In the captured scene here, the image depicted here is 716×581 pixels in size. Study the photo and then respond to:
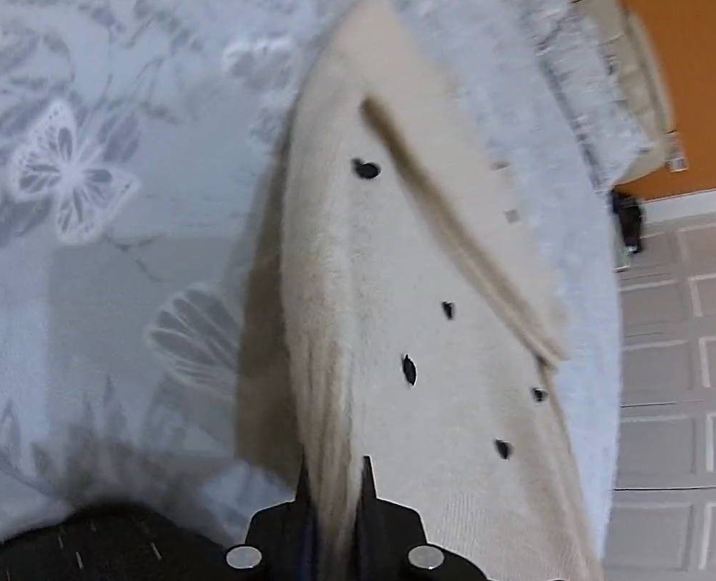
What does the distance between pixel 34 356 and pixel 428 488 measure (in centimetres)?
24.8

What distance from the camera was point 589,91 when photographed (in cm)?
134.1

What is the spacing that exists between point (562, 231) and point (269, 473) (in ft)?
2.743

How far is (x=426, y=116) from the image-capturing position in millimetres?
429

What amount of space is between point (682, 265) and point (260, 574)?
8.820 feet

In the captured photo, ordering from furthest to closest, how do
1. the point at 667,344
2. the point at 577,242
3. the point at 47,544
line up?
the point at 667,344 > the point at 577,242 > the point at 47,544

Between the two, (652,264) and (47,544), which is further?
(652,264)

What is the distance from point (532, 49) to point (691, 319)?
153.6 centimetres

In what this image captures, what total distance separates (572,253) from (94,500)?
3.169 feet

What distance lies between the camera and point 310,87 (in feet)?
1.002

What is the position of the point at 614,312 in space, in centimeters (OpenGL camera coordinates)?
(86.3, -4.3, -131.6)

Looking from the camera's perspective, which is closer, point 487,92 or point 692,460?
point 487,92

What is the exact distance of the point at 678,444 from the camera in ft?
4.820

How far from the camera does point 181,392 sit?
0.195 metres

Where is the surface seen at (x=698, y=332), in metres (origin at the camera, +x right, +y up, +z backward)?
(1.693, -0.128, -1.725)

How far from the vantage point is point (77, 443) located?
0.151m

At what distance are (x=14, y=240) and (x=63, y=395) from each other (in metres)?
0.070

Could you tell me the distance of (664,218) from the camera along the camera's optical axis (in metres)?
2.258

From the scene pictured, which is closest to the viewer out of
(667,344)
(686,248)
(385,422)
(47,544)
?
(47,544)

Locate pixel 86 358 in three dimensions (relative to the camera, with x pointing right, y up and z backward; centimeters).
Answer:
(-11.6, -2.5, -16.3)

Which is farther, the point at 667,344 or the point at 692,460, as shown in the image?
the point at 667,344

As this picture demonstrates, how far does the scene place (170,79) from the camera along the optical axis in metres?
0.221

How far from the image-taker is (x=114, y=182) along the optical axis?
0.188 m
